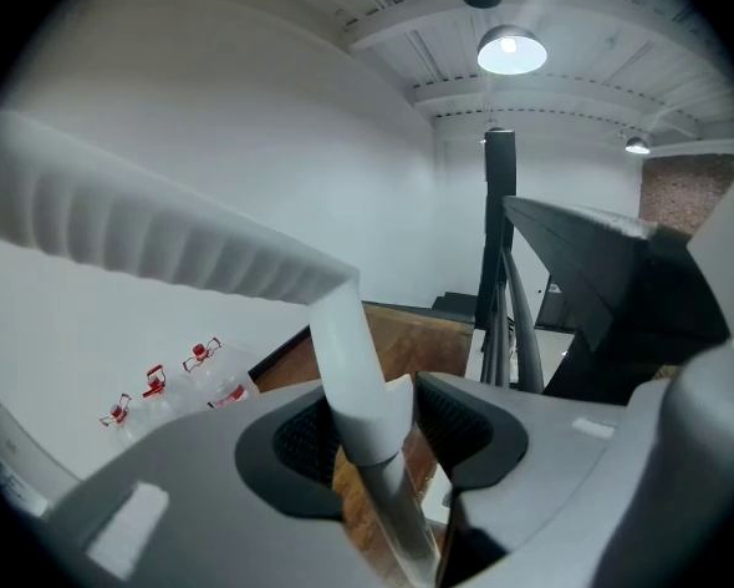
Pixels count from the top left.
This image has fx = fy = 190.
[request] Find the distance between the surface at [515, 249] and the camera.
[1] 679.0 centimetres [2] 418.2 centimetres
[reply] 2
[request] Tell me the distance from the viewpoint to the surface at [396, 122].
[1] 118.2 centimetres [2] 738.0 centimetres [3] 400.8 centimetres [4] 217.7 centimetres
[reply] 4
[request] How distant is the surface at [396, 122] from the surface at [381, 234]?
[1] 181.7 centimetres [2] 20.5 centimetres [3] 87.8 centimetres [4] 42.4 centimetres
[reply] 1
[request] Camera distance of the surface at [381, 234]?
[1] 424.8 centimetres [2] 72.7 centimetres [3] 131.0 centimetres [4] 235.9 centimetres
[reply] 4
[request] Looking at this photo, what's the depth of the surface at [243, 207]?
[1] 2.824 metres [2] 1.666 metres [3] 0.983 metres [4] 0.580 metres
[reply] 3
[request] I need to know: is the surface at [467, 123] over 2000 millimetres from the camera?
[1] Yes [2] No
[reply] 1
